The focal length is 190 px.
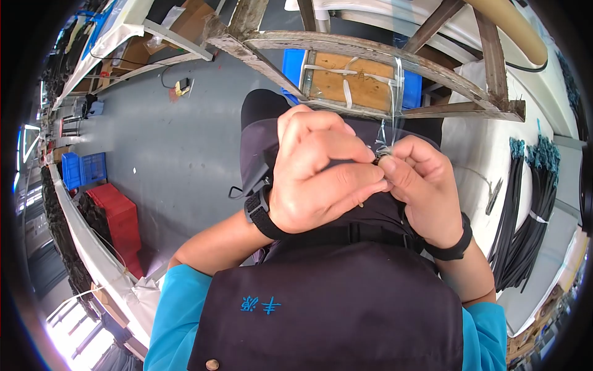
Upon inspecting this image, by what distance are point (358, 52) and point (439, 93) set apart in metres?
0.813

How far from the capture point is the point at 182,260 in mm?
231

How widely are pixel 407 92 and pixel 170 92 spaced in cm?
148.1

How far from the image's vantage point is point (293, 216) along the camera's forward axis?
5.86 inches

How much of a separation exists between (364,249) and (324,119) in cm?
12.7

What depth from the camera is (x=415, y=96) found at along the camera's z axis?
55.2 centimetres

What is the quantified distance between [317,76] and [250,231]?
55.5 centimetres

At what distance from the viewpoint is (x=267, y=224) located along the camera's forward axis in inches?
7.74

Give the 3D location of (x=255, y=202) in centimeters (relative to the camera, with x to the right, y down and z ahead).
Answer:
(-5.5, 1.5, 19.9)

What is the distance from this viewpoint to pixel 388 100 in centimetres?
54.1

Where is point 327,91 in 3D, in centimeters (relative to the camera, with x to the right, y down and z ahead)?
(7.0, -32.3, 56.6)

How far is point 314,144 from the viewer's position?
0.388ft

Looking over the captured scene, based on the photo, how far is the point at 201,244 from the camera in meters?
0.224

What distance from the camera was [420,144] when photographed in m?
0.149

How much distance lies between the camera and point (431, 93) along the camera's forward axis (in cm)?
67.1

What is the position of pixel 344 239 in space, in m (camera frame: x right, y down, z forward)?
(0.052, 0.068, 0.250)
